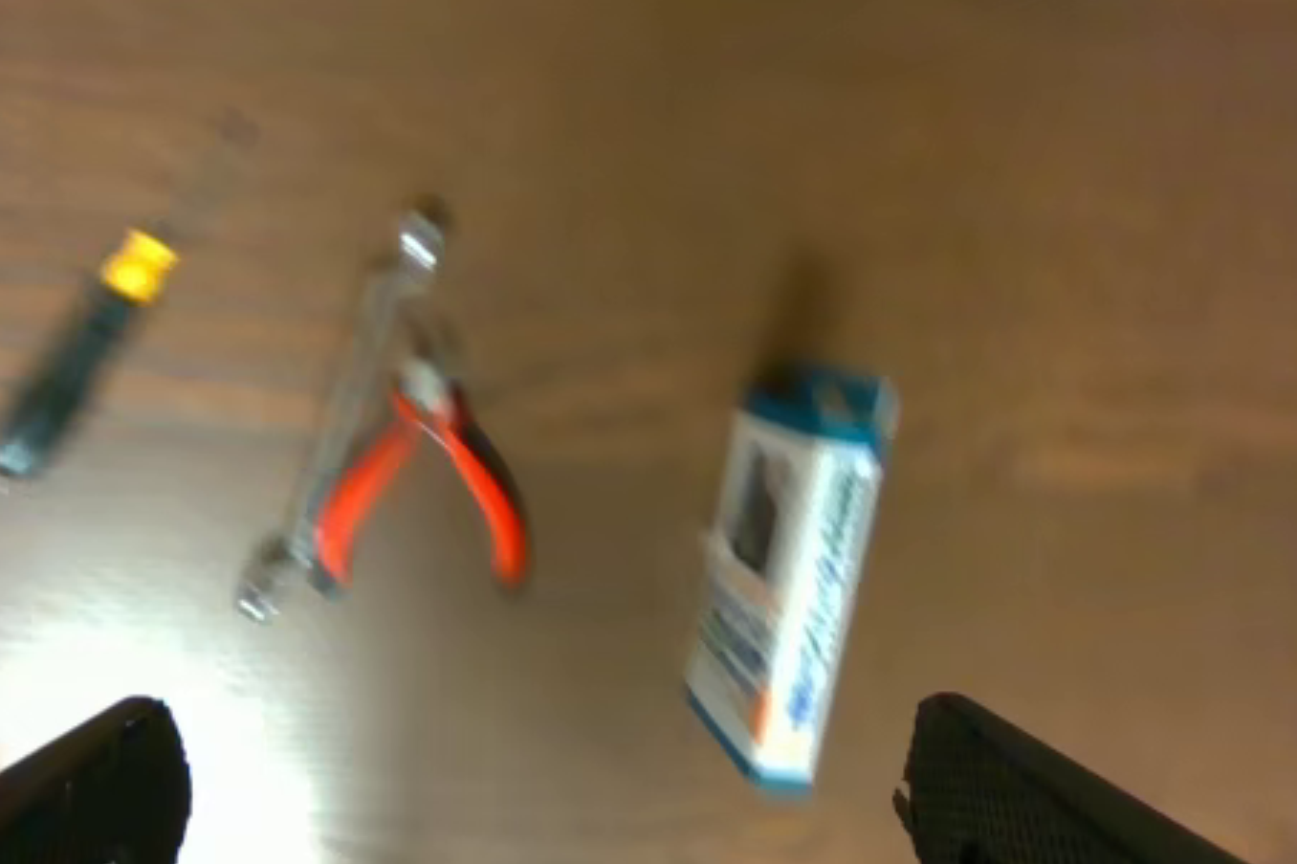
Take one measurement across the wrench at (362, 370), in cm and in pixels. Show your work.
Real size ≈ 16.8 cm
Endpoints: (255, 617), (430, 217)
Size in the image = √((430 - 255)² + (617 - 217)²) = 437 px
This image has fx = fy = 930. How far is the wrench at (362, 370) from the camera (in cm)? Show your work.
Depth = focal length × real size / size in the image = 930 × 16.8 / 437 = 35.8 cm
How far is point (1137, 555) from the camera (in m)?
0.424
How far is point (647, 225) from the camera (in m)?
0.365
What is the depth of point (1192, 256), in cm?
40.6
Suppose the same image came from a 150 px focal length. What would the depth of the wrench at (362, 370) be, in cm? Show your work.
Depth = focal length × real size / size in the image = 150 × 16.8 / 437 = 5.8 cm
